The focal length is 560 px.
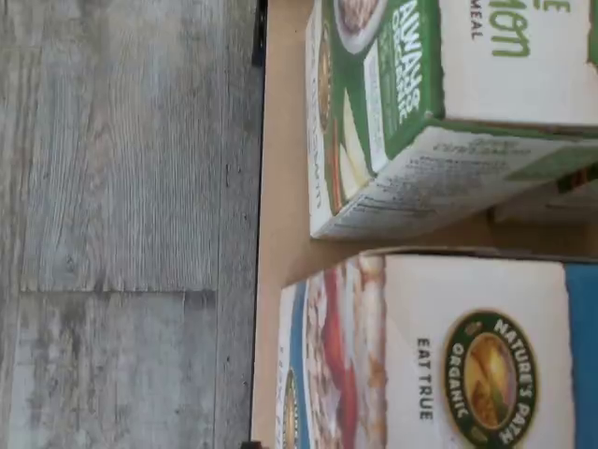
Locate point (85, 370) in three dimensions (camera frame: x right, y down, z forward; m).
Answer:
(-0.149, 0.091, 0.381)

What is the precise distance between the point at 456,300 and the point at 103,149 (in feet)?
1.131

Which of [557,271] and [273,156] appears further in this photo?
[273,156]

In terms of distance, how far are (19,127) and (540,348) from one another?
1.286 feet

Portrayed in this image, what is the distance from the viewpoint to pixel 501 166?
0.164 m

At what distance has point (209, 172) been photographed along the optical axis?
412 millimetres

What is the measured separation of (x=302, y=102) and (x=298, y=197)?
58 millimetres

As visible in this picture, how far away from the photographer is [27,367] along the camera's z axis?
378 millimetres

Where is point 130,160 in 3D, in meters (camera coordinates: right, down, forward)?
(-0.127, -0.053, 0.407)

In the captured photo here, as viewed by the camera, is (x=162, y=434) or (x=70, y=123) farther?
(x=70, y=123)

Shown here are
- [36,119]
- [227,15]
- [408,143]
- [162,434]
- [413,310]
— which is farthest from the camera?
[227,15]

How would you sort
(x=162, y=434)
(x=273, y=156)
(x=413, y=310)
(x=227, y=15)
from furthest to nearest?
(x=227, y=15), (x=162, y=434), (x=273, y=156), (x=413, y=310)

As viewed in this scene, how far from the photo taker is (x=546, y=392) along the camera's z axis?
12.4 cm

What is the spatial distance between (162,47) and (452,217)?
10.91 inches

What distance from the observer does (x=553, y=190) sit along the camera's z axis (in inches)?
10.60

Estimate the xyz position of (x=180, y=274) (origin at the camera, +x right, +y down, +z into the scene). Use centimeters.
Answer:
(-8.9, 2.8, 39.7)

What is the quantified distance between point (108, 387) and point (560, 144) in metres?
0.333

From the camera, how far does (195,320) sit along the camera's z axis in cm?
39.3

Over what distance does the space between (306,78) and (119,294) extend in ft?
0.640

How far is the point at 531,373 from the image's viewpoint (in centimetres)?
12.4

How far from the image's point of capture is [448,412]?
117 millimetres

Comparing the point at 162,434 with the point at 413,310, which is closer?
the point at 413,310

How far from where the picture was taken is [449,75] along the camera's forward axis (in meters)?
0.133
